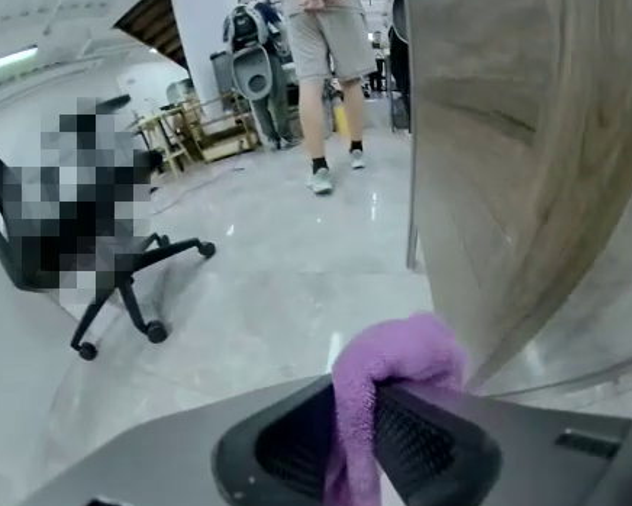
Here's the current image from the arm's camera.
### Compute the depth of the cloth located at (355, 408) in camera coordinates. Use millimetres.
86 millimetres

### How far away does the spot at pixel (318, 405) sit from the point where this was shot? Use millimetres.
82 millimetres

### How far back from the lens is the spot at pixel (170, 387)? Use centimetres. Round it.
46 centimetres

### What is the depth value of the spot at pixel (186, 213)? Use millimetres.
1321 millimetres

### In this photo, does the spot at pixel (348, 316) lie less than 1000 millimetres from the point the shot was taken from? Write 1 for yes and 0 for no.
1

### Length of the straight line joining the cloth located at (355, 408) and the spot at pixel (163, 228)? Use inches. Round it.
60 inches

